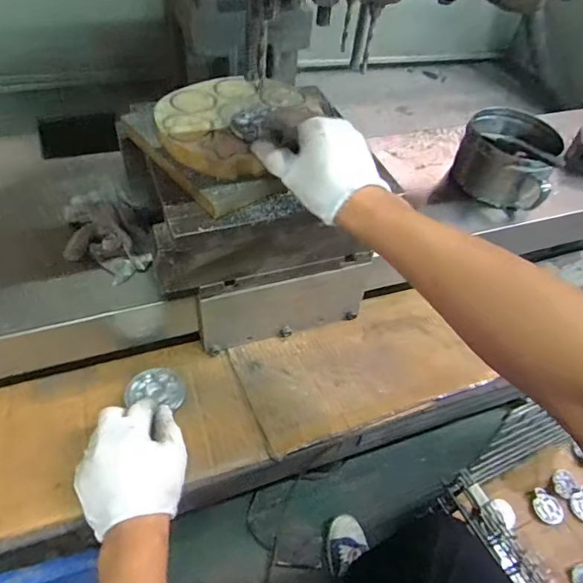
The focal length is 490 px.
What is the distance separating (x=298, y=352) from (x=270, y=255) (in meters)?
0.151

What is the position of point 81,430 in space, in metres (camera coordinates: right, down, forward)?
(-0.225, 0.149, 0.522)

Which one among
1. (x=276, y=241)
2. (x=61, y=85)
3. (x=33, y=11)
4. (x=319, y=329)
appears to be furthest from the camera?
(x=61, y=85)

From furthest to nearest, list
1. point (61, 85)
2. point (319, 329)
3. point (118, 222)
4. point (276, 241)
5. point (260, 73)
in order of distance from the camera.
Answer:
point (61, 85)
point (319, 329)
point (118, 222)
point (276, 241)
point (260, 73)

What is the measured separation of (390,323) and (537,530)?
821 mm

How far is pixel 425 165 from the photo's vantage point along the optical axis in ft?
2.526

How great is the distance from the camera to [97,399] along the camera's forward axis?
550mm

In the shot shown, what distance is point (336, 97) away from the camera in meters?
1.214

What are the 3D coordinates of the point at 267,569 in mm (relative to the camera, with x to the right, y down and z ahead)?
(-57, 651, 1142)

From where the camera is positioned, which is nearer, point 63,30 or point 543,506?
point 63,30

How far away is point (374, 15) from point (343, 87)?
80.4 centimetres

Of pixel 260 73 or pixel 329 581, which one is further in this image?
pixel 329 581

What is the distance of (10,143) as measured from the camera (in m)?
0.945

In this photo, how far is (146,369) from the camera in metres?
0.567

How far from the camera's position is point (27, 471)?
1.590 ft

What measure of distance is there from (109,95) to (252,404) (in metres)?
0.852

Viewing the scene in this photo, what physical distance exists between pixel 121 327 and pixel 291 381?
0.695 feet

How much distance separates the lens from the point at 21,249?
556 mm

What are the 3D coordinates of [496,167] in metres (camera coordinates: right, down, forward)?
(0.293, -0.177, 0.697)

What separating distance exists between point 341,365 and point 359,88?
863 mm

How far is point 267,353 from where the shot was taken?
61.0 centimetres

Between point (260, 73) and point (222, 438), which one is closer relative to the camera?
point (260, 73)

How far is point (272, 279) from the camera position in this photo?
550mm
